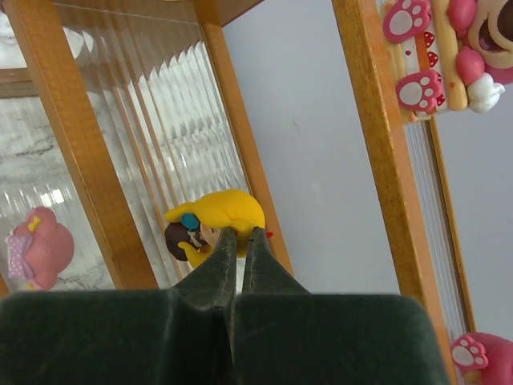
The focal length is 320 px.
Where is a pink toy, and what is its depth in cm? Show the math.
Pixel: (40, 245)
Opposite edges: (13, 231), (66, 268)
Apparent size = sqrt((66 - 13)^2 + (268 - 231)^2) = 65 px
Physical size: about 4.2 cm
Depth = focal length * physical size / apparent size = 320 * 4.2 / 65 = 20.7 cm
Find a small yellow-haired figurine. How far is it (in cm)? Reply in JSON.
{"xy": [220, 212], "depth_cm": 14.9}
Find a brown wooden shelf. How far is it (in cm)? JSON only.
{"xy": [60, 120], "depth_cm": 15.1}
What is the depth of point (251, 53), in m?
0.50
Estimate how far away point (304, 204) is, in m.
0.51
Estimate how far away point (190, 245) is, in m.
0.17
